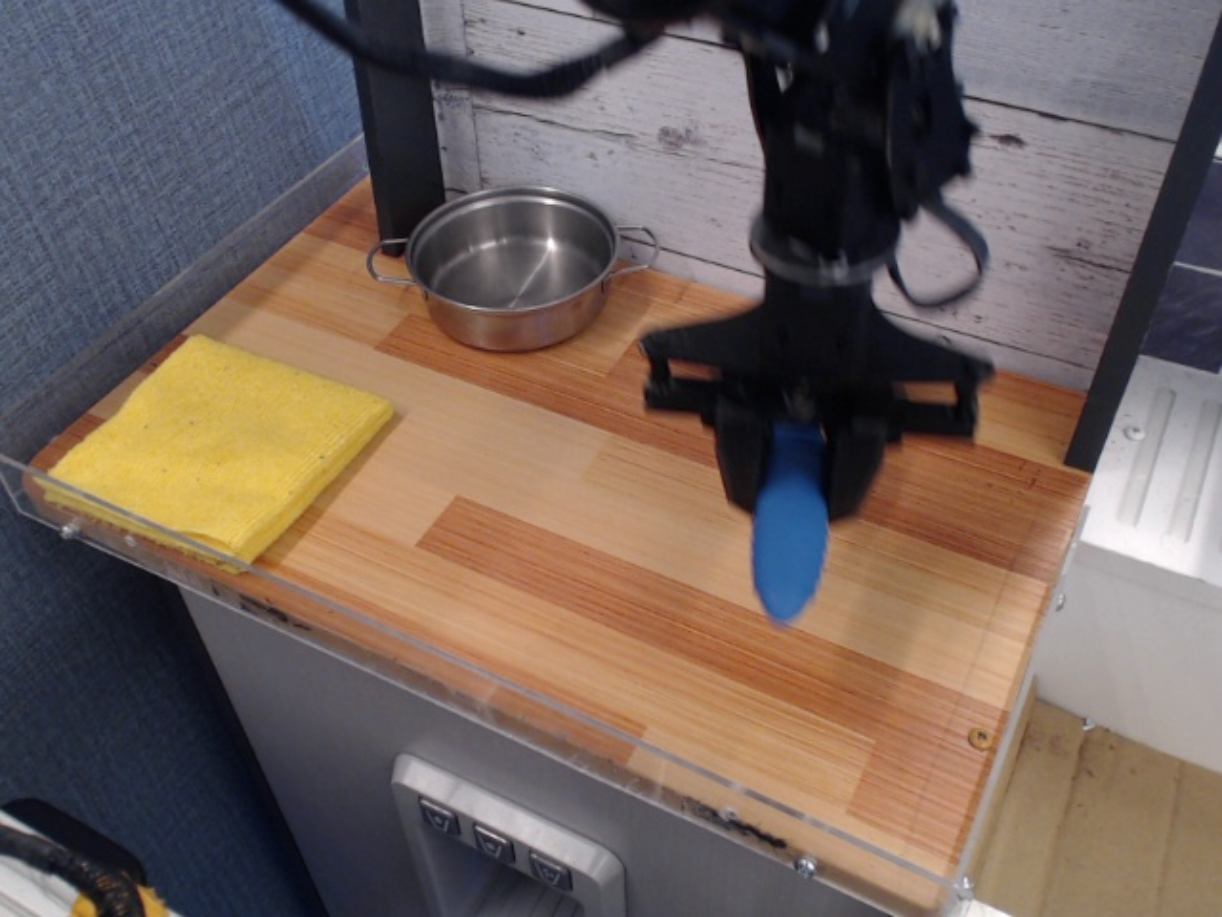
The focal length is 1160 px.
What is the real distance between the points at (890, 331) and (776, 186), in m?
0.072
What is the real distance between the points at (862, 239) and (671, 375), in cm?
8.4
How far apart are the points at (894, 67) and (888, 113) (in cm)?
1.2
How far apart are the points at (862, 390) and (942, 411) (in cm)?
2.5
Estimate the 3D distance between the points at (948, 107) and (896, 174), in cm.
2.3
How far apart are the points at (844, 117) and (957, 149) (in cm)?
3.5
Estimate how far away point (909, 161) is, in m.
0.281
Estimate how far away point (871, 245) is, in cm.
30.7
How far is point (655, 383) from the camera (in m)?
0.365
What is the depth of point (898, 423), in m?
0.354
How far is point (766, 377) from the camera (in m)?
0.342
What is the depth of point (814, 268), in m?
0.301
